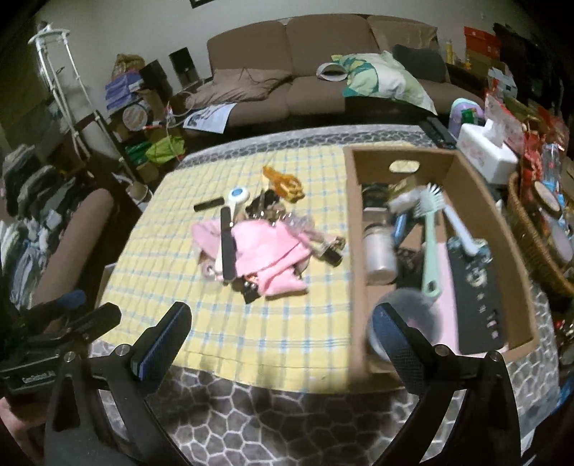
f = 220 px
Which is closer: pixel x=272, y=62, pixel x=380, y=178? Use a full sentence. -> Of pixel x=272, y=62 and pixel x=380, y=178, the camera is closer to pixel x=380, y=178.
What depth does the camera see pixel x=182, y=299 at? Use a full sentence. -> The range from the camera to pixel x=182, y=299 is 33 cm.
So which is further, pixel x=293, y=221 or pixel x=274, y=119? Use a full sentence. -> Checking pixel x=293, y=221 against pixel x=274, y=119, the farther from the camera turns out to be pixel x=274, y=119.
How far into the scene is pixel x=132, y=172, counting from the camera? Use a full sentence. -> The range from the camera to pixel x=132, y=172 is 114 cm.
